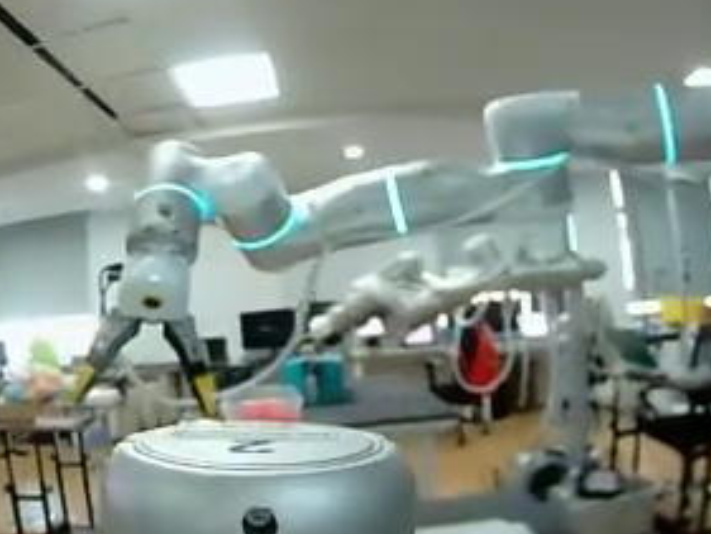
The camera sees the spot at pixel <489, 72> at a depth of 138 inches.
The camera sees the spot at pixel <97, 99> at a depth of 123 inches.
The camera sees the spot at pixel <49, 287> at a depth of 181 inches.
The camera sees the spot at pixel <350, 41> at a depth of 118 inches.
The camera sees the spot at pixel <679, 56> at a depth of 123 inches.
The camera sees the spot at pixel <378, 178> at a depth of 28 inches.
